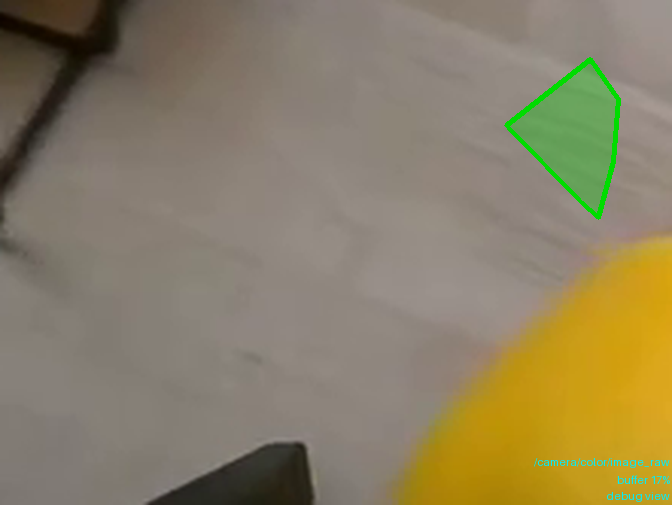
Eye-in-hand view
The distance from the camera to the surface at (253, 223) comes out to 13.4 cm.
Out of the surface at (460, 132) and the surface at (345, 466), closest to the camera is the surface at (345, 466).
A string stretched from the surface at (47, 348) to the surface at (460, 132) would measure 6.0 cm.
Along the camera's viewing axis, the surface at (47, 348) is 12.7 cm out.
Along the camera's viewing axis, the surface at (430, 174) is 13.6 cm out.
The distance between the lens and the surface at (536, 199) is 13.4 cm.
